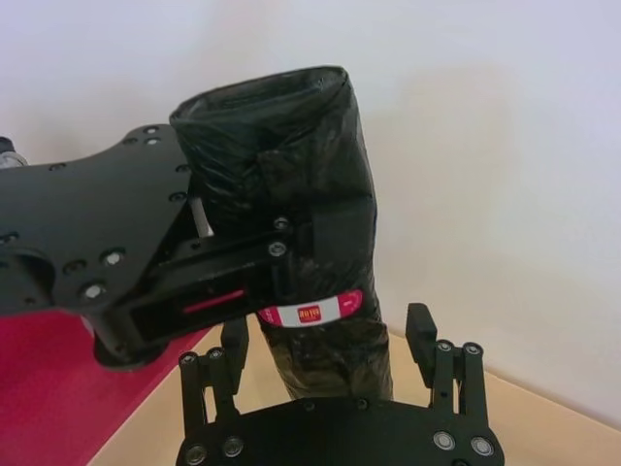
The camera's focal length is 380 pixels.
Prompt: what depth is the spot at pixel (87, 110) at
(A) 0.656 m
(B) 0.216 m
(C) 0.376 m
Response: C

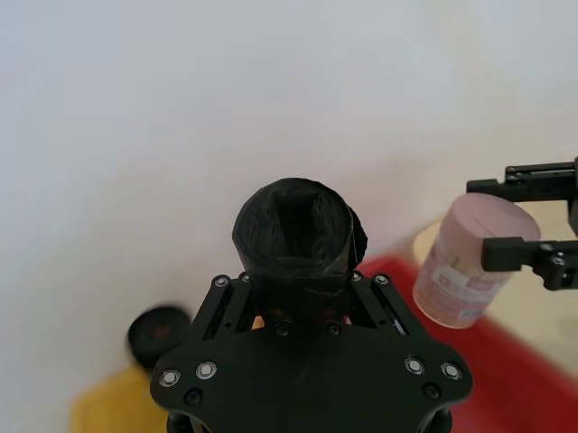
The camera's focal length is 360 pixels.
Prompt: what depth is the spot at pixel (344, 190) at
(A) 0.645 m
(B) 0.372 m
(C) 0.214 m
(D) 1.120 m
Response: B

